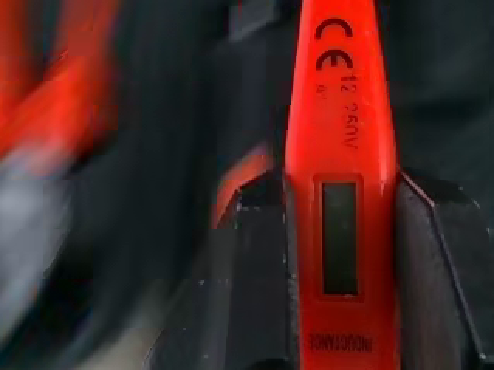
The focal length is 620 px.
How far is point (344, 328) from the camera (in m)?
0.09
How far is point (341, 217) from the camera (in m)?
0.09
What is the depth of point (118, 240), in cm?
17.0
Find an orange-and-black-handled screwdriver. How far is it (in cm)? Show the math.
Position in the image: (341, 158)
Opposite edges: (286, 146), (393, 145)
Size in the image = √((393 - 286)² + (146 - 145)²) = 107 px
Physical size ≈ 1.6 cm
Distance from the camera = focal length × physical size / size in the image = 620 × 1.6 / 107 = 9.3 cm
